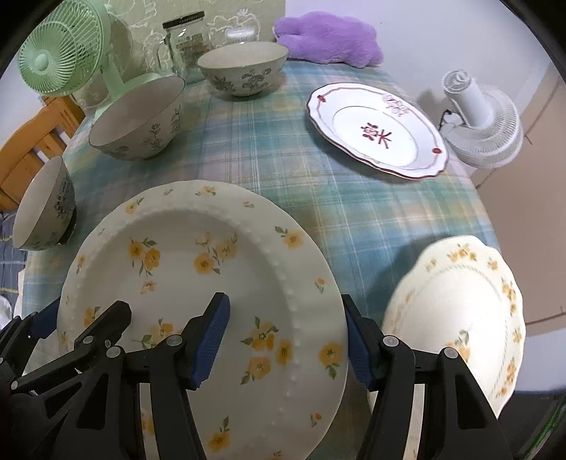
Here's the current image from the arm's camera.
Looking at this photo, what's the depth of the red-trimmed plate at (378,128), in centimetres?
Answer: 23.1 cm
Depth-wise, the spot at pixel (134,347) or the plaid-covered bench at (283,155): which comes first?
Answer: the spot at pixel (134,347)
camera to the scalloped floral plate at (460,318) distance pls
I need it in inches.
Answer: 5.9 in
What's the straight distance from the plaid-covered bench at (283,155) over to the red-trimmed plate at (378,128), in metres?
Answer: 0.135 m
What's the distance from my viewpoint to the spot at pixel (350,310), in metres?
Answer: 0.096 m
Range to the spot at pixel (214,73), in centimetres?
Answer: 19.3 cm
